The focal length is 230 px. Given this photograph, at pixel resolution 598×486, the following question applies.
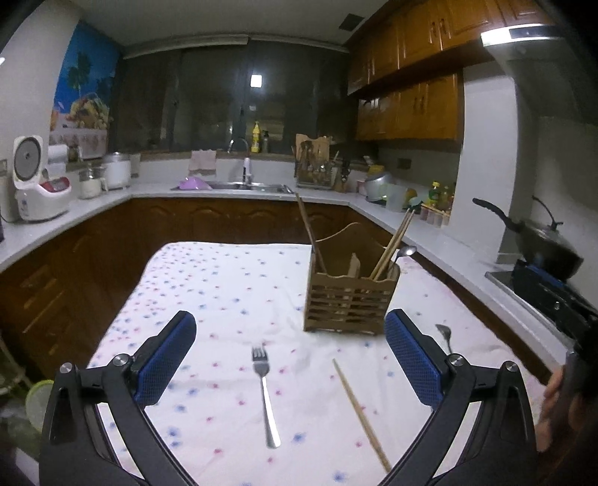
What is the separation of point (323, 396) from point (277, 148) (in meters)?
1.94

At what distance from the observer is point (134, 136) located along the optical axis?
1.66 metres

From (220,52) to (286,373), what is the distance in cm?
241.1

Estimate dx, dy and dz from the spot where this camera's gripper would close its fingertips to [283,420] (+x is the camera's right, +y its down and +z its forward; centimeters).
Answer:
(-0.5, 17.6, 9.1)

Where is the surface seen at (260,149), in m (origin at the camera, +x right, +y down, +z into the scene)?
(-0.225, -0.791, 1.782)

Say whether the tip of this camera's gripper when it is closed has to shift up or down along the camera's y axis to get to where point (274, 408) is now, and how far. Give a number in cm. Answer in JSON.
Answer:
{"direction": "down", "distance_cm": 16.9}

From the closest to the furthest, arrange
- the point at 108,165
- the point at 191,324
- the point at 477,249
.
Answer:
1. the point at 191,324
2. the point at 477,249
3. the point at 108,165

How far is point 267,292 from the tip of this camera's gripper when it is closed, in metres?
0.36

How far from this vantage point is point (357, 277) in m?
0.34

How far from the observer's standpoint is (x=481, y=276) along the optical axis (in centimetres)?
51.7

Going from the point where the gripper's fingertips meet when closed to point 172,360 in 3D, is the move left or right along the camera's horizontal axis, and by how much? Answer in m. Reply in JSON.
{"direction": "left", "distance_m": 0.048}

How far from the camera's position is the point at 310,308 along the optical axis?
1.225ft

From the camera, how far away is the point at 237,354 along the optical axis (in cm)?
31.6

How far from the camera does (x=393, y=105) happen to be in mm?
1241

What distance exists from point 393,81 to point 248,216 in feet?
4.36

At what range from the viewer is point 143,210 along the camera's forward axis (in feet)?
4.17

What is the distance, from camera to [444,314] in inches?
17.03

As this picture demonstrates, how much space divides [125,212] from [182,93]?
127.3 cm

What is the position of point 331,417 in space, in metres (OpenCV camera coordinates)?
(0.055, 0.215, 0.227)

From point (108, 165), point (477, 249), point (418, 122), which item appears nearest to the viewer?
point (477, 249)

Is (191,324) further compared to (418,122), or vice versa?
(418,122)

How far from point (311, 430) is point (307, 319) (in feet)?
0.64

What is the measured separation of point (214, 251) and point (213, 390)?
451mm

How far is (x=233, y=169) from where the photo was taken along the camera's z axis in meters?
1.77

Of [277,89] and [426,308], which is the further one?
[277,89]

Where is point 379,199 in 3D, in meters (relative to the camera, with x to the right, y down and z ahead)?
(0.598, -0.305, 1.408)

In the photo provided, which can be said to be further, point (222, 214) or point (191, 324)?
point (222, 214)
